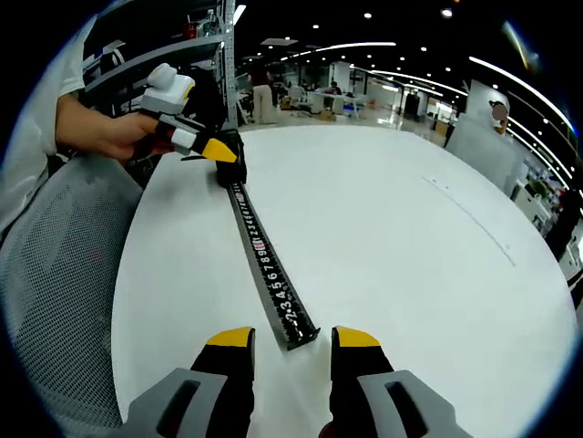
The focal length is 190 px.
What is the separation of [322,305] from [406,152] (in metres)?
0.53

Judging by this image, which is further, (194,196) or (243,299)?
(194,196)

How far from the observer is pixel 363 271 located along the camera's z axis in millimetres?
176

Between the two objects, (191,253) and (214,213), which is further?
(214,213)

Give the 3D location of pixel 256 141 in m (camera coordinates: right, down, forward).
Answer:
(-0.110, -0.253, 0.501)

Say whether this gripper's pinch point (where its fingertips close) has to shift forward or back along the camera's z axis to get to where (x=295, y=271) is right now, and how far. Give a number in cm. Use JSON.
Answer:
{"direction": "forward", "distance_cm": 5.5}

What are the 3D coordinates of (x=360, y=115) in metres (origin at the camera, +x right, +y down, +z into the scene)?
(1.695, -3.005, 4.179)

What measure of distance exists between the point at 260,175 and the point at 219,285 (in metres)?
0.22

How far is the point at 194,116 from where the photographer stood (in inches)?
35.26

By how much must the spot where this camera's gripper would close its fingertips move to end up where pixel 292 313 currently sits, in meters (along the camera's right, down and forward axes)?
(-0.006, 0.001, 0.013)

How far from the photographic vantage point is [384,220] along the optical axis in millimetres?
235

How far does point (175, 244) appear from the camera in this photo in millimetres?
206

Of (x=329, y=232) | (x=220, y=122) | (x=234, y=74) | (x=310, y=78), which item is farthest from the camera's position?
(x=310, y=78)

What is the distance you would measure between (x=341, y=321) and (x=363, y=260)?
7.2 centimetres

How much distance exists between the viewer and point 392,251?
19.4 centimetres

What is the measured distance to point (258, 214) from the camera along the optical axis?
0.812ft

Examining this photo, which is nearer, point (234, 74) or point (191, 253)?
point (191, 253)

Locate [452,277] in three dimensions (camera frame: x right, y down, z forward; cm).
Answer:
(17.6, 5.2, 15.9)

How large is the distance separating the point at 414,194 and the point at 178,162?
21.32 inches

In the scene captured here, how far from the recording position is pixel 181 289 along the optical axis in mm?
158

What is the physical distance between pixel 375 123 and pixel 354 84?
1858 millimetres

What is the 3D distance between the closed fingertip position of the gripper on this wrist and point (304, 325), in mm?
9

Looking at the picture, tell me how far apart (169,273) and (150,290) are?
3.0cm

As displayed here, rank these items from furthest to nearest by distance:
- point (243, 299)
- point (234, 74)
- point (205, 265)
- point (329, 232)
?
point (234, 74) > point (329, 232) > point (205, 265) > point (243, 299)

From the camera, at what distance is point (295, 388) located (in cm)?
9.9

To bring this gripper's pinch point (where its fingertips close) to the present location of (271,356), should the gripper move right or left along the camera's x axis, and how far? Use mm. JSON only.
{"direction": "left", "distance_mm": 21}

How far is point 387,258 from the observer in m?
0.19
